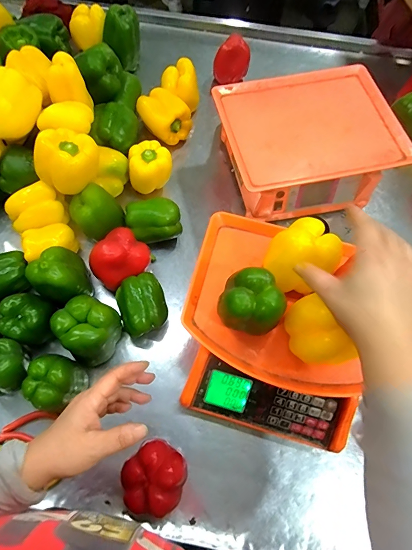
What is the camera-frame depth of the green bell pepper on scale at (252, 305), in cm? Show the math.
Edge pixels: (217, 302), (287, 302)
Physical size parallel to the image plane ≈ 8.4 cm
Size in the image = 287 − 217 = 70 px
Focal length ≈ 340 px
Distance from the camera = focal length × physical size / size in the image = 340 × 8.4 / 70 = 40.8 cm
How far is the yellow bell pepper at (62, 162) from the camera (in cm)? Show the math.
Edge pixels: (66, 129), (66, 195)
Physical size parallel to the image plane ≈ 10.7 cm
Size in the image = 195 − 129 = 66 px
Distance from the camera = focal length × physical size / size in the image = 340 × 10.7 / 66 = 55.1 cm
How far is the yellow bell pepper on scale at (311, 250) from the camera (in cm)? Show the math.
Edge pixels: (277, 286), (337, 235)
Physical size parallel to the image plane ≈ 10.0 cm
Size in the image = √((337 − 277)² + (286 − 235)²) = 79 px
Distance from the camera = focal length × physical size / size in the image = 340 × 10.0 / 79 = 43.0 cm
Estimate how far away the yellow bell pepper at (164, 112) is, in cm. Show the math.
Edge pixels: (141, 95), (185, 139)
Physical size parallel to the image plane ≈ 12.8 cm
Size in the image = √((185 − 141)² + (139 − 95)²) = 62 px
Distance from the camera = focal length × physical size / size in the image = 340 × 12.8 / 62 = 70.2 cm
